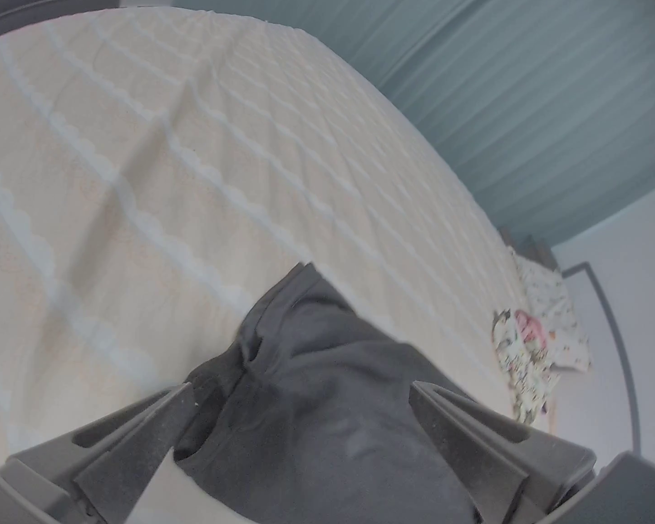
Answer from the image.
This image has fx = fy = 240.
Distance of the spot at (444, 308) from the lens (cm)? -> approx. 35.5 centimetres
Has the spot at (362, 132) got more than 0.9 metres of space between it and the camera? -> no
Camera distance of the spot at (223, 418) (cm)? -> approx. 11.2 centimetres
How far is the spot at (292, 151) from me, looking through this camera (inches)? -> approx. 11.1 inches
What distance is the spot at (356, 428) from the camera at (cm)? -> approx. 16.4 centimetres
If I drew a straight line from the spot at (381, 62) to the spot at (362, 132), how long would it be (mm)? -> approx. 1048 millimetres
